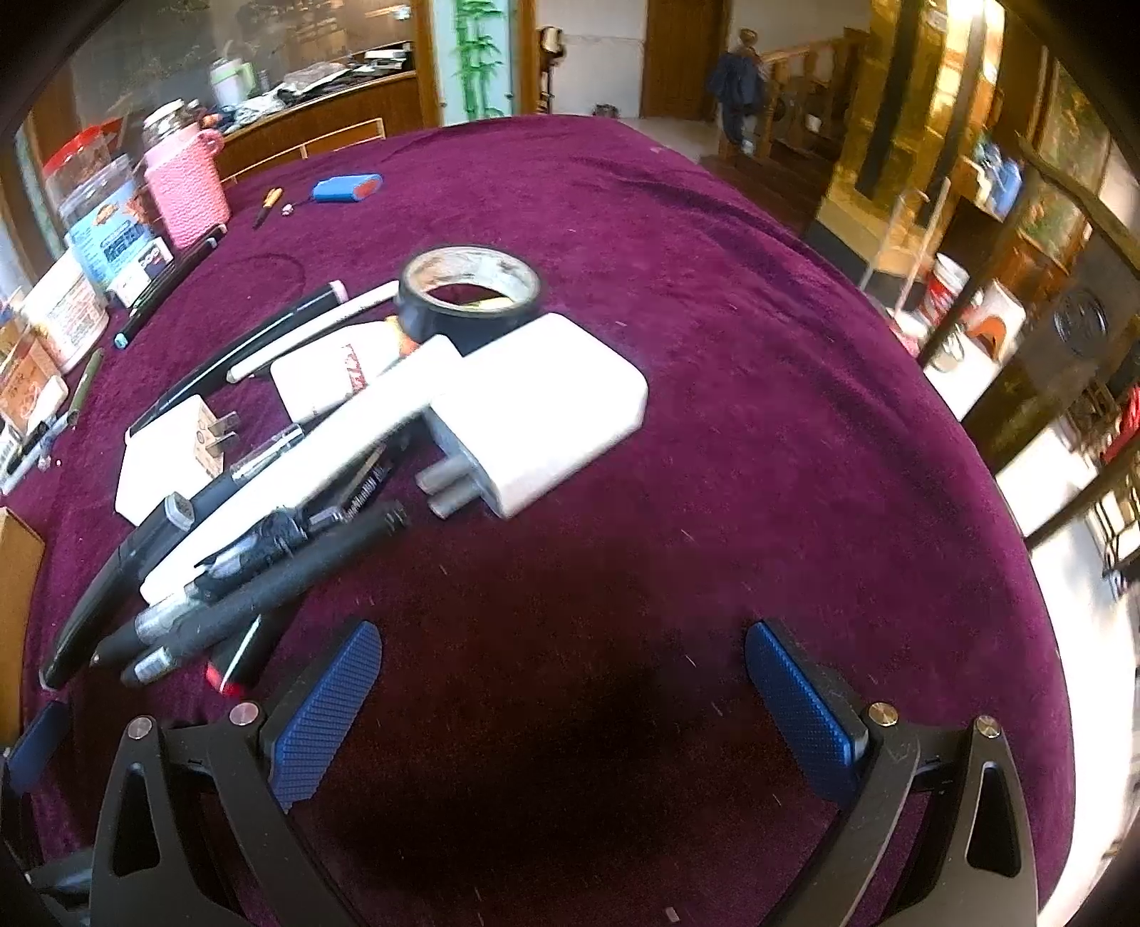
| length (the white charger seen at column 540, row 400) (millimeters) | 72 |
